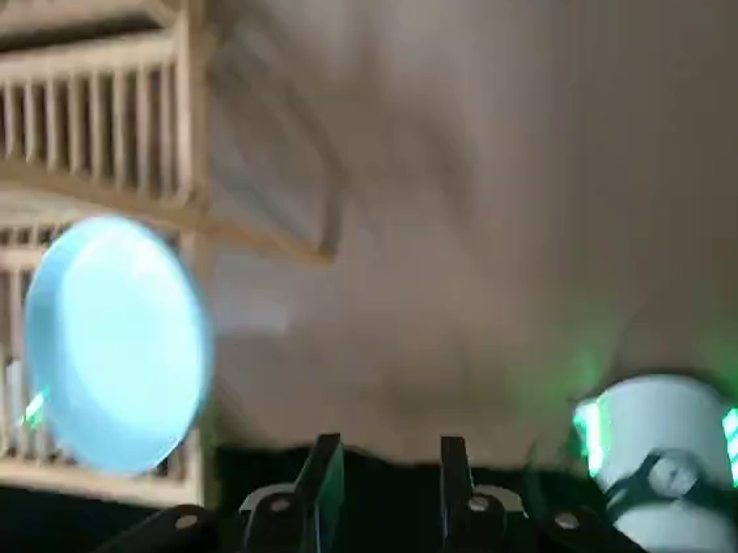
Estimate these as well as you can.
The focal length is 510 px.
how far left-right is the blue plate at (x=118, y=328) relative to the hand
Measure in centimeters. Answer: 22.4 centimeters left, roughly.
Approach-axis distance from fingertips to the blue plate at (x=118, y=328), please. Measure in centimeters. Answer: Approximately 23.0 centimeters.
